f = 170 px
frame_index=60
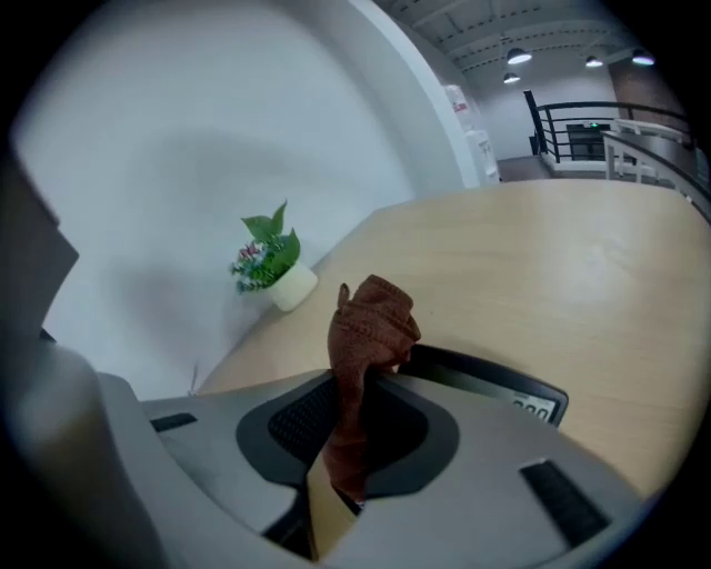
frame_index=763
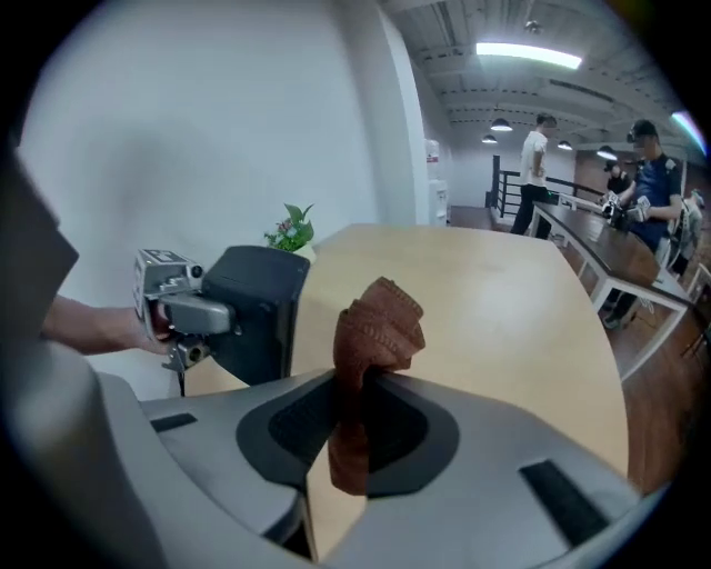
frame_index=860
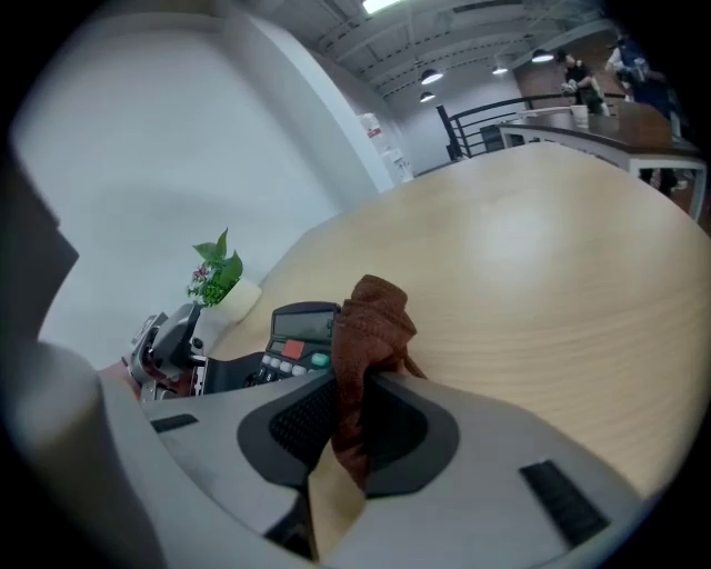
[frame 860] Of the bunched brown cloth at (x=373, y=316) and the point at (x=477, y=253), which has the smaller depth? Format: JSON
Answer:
{"answer": "bunched brown cloth at (x=373, y=316)"}
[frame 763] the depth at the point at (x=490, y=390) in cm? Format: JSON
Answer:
{"answer_cm": 18.0}
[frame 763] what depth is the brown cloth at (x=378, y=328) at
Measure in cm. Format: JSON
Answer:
{"answer_cm": 9.3}
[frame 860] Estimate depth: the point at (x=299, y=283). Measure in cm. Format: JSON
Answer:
{"answer_cm": 35.1}
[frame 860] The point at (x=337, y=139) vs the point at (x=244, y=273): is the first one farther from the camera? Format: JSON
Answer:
{"answer": true}
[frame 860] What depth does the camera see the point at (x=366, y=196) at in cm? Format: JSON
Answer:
{"answer_cm": 107.6}
